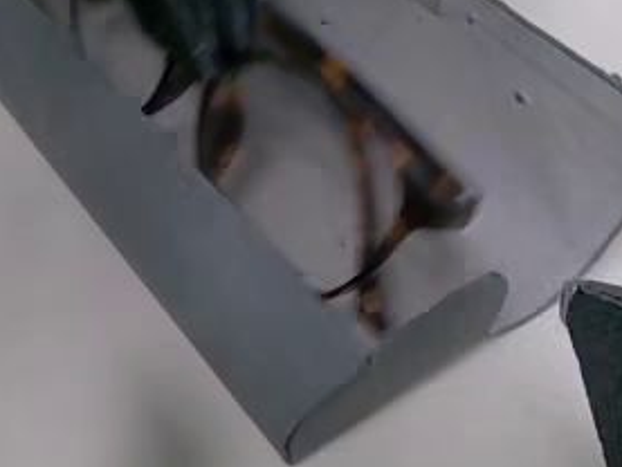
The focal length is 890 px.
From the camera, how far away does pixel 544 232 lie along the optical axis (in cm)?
21.6

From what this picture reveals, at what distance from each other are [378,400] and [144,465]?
0.162ft

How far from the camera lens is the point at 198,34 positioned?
171 millimetres

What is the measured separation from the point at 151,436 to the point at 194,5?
0.09m

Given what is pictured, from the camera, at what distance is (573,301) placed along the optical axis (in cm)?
10.6

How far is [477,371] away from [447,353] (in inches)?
0.51

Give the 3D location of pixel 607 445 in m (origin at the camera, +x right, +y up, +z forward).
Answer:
(0.030, -0.022, 0.097)

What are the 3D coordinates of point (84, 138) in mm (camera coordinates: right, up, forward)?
(-51, 21, 194)

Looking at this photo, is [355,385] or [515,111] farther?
[515,111]

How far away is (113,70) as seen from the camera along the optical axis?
0.681 feet

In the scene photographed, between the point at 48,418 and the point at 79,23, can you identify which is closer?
the point at 48,418

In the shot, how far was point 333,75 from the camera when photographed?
22.4 cm

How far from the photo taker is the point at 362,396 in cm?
17.4

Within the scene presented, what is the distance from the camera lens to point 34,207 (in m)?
0.21

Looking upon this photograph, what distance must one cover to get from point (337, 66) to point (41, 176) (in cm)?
7.9

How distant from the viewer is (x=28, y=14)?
19.8cm

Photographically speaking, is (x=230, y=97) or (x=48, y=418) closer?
(x=48, y=418)

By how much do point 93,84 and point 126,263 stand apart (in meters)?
0.04

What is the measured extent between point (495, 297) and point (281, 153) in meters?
0.06

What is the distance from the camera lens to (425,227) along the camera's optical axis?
8.47 inches

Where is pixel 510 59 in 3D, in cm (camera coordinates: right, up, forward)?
(4.6, 4.1, 22.0)
